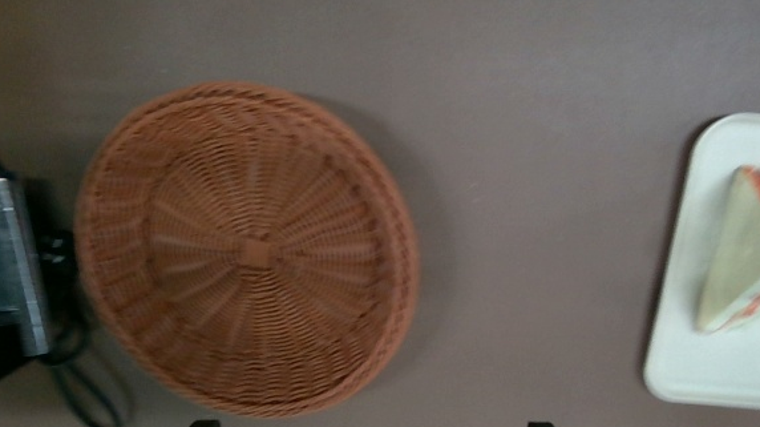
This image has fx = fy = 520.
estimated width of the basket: 29.1 centimeters
